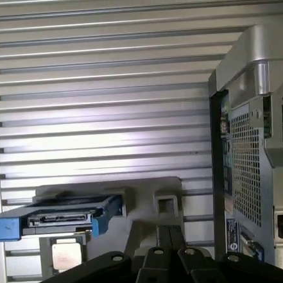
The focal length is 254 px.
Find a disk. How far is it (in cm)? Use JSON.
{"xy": [59, 220], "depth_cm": 22.6}
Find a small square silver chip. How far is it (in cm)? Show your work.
Location: (67, 254)
Edges: (52, 256), (83, 252)
Apparent size = √((83 − 52)² + (256 − 252)²) = 31 px
True size ≈ 4.6 cm
Distance from the camera = focal length × true size / apparent size = 254 × 4.6 / 31 = 37.7 cm
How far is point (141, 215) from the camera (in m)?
0.375
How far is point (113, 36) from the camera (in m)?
0.375
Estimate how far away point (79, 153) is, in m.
0.380
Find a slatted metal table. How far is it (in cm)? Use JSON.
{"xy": [106, 95], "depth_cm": 37.7}
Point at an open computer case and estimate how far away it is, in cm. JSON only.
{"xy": [252, 126], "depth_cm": 22.2}
